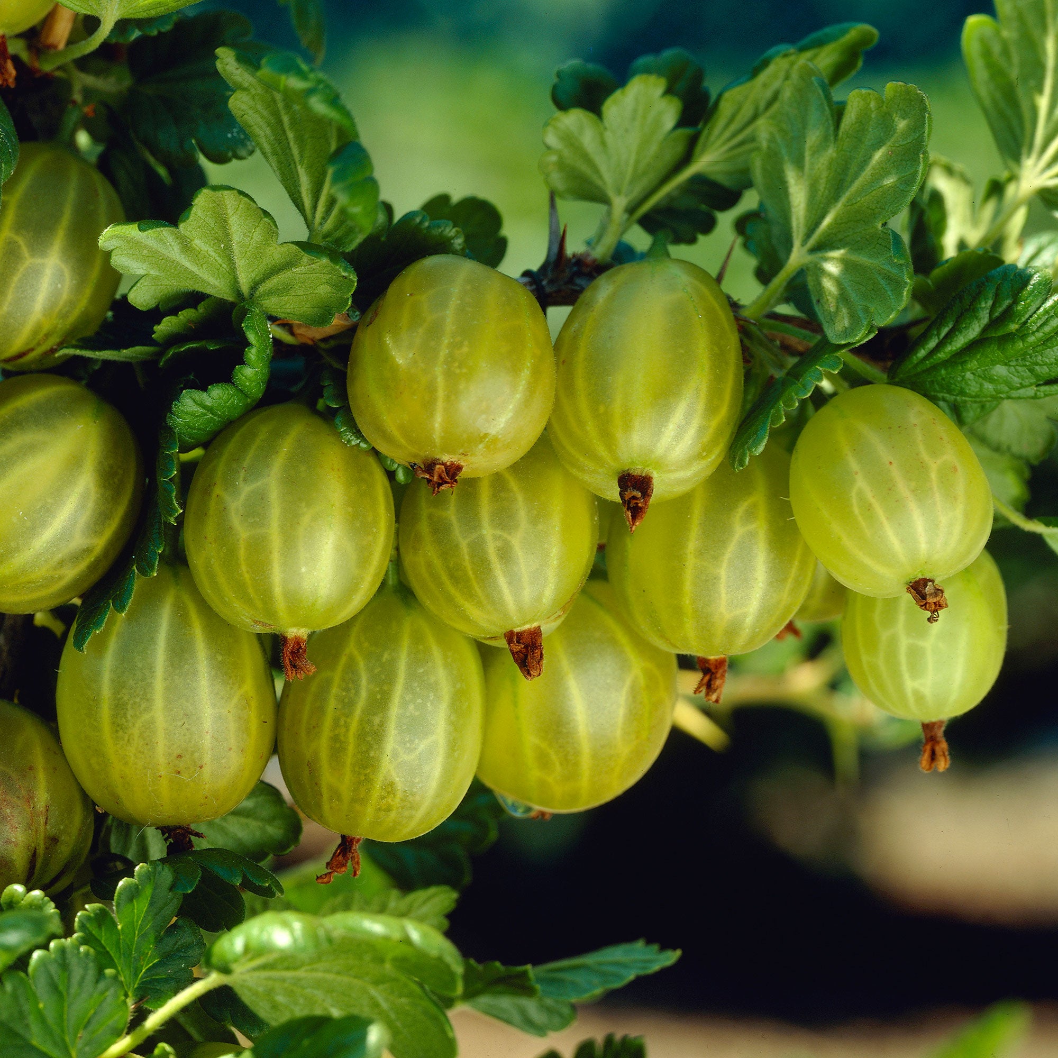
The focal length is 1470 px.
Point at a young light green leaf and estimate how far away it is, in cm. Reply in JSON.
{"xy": [843, 198], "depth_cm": 13.9}
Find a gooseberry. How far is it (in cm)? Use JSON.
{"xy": [288, 526], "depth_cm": 13.0}
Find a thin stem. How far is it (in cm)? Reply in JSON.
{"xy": [81, 44], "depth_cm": 14.2}
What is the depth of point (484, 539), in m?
0.136
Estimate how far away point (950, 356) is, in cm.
14.3
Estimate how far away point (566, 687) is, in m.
0.147
